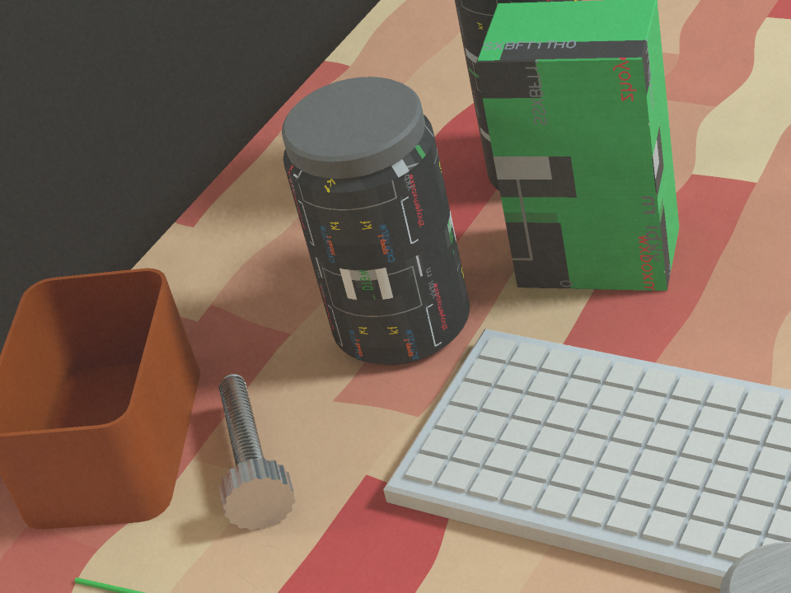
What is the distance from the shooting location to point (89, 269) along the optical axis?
5.081ft

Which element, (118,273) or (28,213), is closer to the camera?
(118,273)

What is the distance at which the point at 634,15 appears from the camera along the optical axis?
2.929ft

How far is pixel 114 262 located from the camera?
62.14 inches

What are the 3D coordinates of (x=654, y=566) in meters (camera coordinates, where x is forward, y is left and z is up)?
(0.806, -0.127, -0.132)

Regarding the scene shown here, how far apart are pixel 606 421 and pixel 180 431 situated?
244 mm

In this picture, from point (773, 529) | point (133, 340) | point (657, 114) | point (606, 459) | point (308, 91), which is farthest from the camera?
point (308, 91)

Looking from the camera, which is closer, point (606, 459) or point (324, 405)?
point (606, 459)

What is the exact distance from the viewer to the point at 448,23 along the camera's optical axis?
4.053ft

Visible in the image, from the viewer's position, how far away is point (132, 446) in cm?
87.1

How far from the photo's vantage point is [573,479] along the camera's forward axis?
84.5cm

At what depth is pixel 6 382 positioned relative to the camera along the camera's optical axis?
91.5 cm

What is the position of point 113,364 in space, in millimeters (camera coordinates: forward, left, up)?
(1003, 172, -41)

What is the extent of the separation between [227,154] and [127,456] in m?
0.86

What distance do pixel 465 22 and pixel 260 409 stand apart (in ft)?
0.86

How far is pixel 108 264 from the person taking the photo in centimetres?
157.2

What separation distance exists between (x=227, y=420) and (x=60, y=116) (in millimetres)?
634
